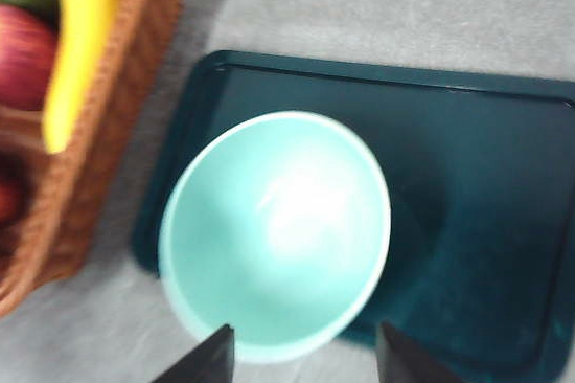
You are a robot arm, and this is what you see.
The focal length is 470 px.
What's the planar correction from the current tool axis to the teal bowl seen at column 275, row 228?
left: 1.7 cm and down: 3.2 cm
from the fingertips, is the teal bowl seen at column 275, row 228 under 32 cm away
yep
